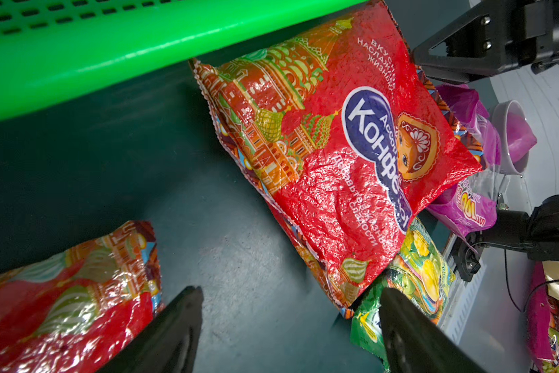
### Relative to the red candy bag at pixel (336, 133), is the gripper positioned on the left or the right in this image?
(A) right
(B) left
B

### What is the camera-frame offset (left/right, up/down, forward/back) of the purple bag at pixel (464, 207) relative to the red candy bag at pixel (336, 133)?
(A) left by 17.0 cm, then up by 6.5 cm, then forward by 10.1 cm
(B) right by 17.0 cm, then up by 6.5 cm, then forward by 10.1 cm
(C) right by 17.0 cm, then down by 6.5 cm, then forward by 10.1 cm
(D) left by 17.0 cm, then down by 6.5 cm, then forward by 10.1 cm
C

